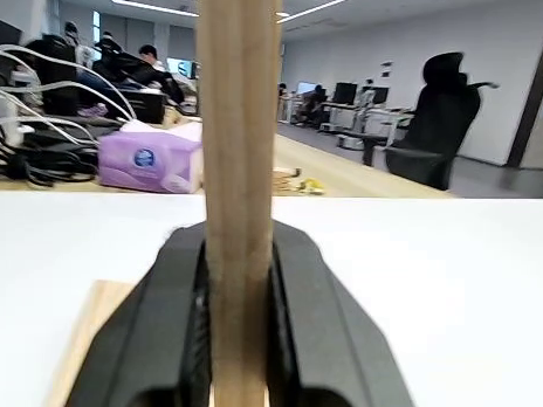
Q1. Looking at this photo, what's the depth of the point at (231,158)?
A1. 6.3 centimetres

Q2. Is it more than 14 centimetres from the camera to the thin wooden crossbar at pixel (236,139)? Return a boolean.
A2. false

Q3. which one closer to camera, the point at (228,149) or the point at (95,150)?
A3. the point at (228,149)

Q4. What's the depth to the point at (211,358)?
A4. 7.5 centimetres

Q5. What's the camera depth reading for the point at (383,358)?
A5. 5.9 centimetres

Q6. Distance from camera to the point at (272,275): does it exceed 3 centimetres? Return a boolean.
A6. true

